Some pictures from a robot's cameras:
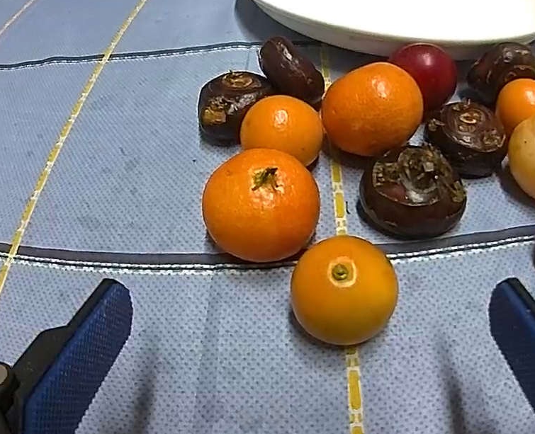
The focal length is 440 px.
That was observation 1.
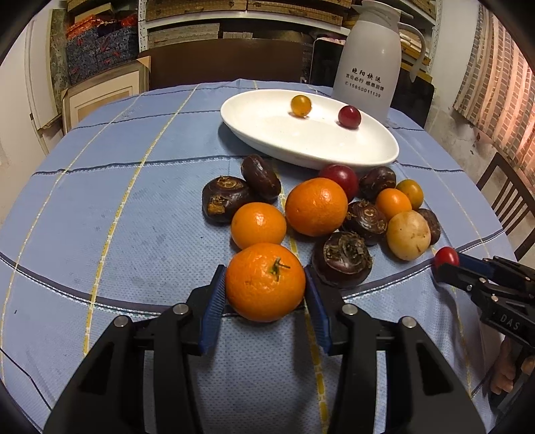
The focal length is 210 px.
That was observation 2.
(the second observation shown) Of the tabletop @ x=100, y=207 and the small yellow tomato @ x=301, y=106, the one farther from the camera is the small yellow tomato.
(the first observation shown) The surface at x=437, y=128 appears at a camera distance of 19.2 centimetres.
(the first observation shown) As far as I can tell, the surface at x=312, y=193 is 16.1 centimetres from the camera.
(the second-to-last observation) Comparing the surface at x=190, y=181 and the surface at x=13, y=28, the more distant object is the surface at x=13, y=28.
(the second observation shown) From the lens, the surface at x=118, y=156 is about 22.0 centimetres away.
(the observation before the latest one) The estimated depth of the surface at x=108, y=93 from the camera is 26.1 centimetres.
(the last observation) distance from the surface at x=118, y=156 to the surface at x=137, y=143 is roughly 3.6 centimetres
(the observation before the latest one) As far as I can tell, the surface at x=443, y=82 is 19.8 centimetres from the camera.
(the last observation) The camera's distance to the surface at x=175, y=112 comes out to 32.0 centimetres.
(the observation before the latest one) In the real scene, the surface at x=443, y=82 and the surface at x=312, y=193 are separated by 9.9 centimetres, point to point.
